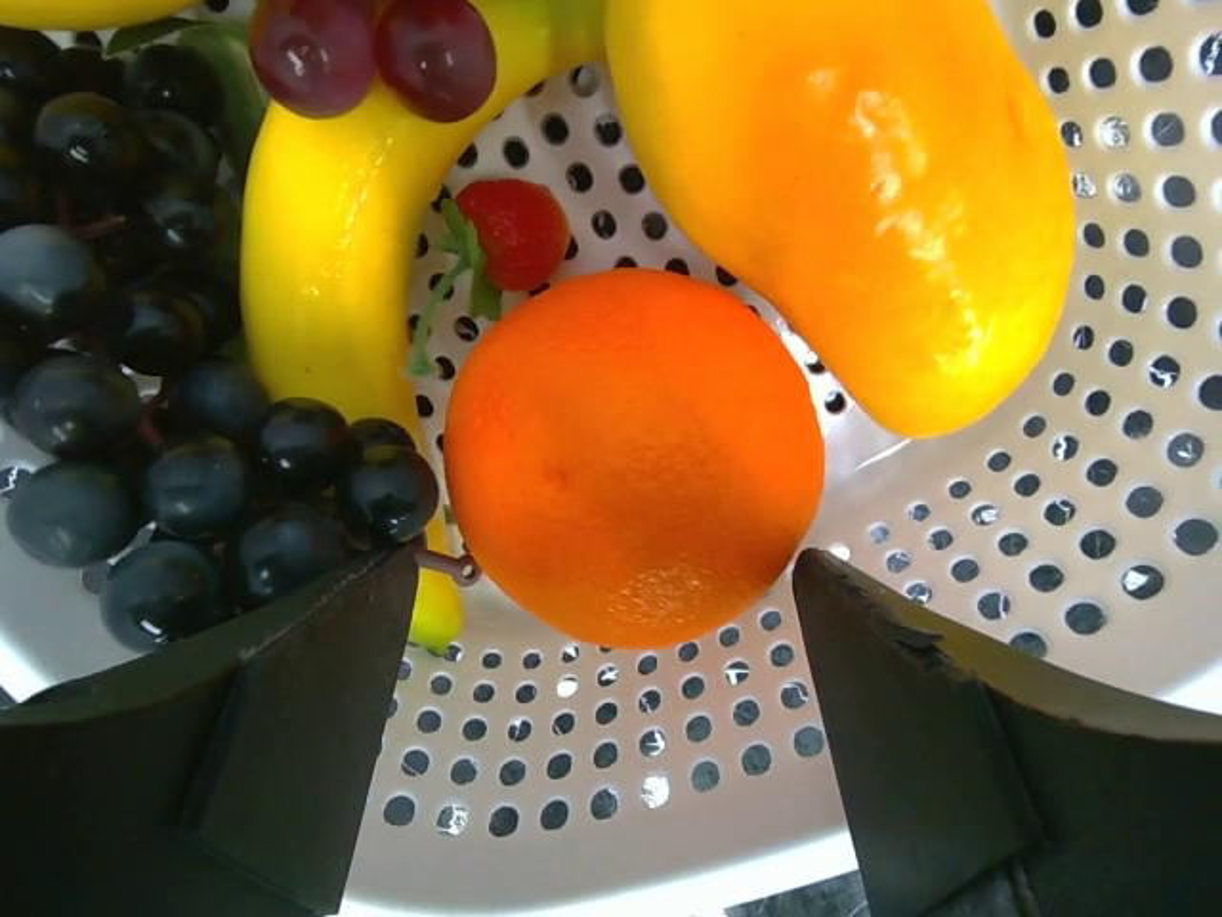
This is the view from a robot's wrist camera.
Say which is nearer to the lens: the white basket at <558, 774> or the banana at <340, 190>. the banana
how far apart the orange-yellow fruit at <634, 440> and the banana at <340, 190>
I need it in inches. 2.9 inches
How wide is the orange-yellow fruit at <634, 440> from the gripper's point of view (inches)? 2.9 inches
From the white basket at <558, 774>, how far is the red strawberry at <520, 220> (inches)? 5.0 inches
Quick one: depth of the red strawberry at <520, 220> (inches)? 6.5 inches
